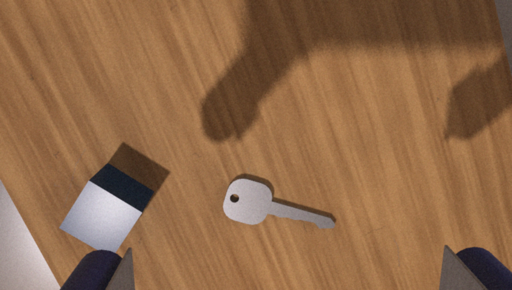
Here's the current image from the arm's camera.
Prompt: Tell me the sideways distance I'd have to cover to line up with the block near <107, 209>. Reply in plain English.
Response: Measured sideways from the fingers, the position of the block near <107, 209> is 6.5cm left.

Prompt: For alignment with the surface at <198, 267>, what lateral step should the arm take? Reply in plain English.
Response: The arm's lateral step to align the jaws with the surface at <198, 267> is 3.4cm left.

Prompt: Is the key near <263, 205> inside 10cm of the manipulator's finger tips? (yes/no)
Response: Yes

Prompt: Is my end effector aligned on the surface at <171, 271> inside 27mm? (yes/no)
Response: No

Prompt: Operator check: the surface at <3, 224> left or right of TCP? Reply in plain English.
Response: To grasp the surface at <3, 224>, the jaws have to slide left.

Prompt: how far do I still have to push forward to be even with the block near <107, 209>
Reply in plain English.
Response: To be level with the block near <107, 209>, the gripper must still advance 5.2cm.

